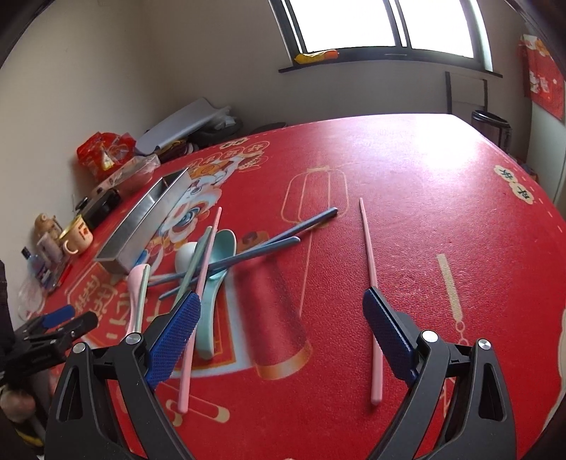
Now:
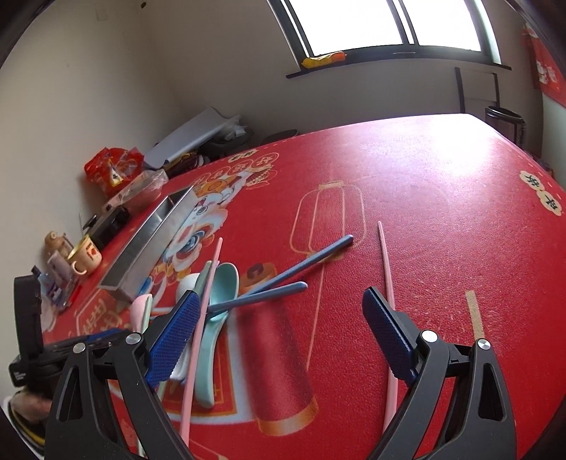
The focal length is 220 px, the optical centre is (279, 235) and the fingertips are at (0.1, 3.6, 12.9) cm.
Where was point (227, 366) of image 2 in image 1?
[226, 320]
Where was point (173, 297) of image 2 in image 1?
[171, 264]
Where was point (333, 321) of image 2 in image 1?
[321, 275]
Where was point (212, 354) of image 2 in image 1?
[212, 308]
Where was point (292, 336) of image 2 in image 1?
[285, 289]
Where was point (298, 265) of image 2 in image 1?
[288, 231]
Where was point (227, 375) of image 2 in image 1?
[226, 327]
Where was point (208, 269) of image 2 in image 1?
[208, 234]
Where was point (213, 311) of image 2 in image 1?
[213, 269]
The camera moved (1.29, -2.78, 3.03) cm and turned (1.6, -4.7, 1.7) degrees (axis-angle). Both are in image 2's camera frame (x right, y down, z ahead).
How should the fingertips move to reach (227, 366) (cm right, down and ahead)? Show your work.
Same point in image 1: (226, 320)
Lens distortion: too large to triangulate
Depth by eye ≈ 16.0 cm
Right of the camera ≈ -4.4 cm
Down from the camera ≈ 11.3 cm
Offset = (right, down, depth) − fingertips = (-4.4, 11.3, 16.0) − (0.1, 3.6, 12.9) = (-4.5, 7.7, 3.1) cm
Would the fingertips close on that exact spot? no
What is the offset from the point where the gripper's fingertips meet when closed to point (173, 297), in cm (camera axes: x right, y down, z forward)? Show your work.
Same point in image 1: (171, 264)
Lens distortion: too large to triangulate
Depth by eye ≈ 25.2 cm
Right of the camera ≈ -13.6 cm
Down from the camera ≈ 8.1 cm
Offset = (right, down, depth) − fingertips = (-13.6, 8.1, 25.2) − (0.1, 3.6, 12.9) = (-13.7, 4.5, 12.3) cm
Would the fingertips close on that exact spot? no
